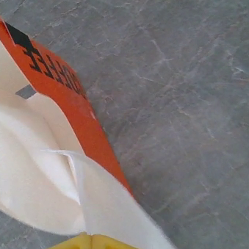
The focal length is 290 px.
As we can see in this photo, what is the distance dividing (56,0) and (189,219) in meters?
0.233

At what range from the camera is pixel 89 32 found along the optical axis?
0.270 meters

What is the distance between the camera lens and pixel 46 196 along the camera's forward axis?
0.533 ft

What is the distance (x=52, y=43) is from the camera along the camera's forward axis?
27.1 centimetres

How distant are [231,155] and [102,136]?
104 mm

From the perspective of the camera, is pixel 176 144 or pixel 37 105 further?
pixel 176 144

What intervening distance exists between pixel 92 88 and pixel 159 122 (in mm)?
67

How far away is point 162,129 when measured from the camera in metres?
0.246

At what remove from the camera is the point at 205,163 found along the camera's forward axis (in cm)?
23.8

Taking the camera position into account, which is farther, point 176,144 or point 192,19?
point 192,19

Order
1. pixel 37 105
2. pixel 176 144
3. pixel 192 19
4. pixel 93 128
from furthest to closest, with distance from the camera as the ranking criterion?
1. pixel 192 19
2. pixel 176 144
3. pixel 93 128
4. pixel 37 105

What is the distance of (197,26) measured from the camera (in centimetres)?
26.2

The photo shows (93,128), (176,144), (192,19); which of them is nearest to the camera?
(93,128)

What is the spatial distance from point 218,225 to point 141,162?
76 millimetres

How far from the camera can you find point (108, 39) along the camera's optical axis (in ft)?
0.874

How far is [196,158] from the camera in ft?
0.785

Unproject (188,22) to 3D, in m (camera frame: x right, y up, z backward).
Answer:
(0.055, 0.089, -0.263)

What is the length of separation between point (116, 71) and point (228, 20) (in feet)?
0.343

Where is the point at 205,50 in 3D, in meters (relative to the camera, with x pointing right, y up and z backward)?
(0.068, 0.063, -0.257)

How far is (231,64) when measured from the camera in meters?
0.252

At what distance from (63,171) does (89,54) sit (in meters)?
0.142

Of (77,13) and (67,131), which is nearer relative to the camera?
(67,131)

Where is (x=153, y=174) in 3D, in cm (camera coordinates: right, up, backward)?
(2.4, -4.1, -23.9)
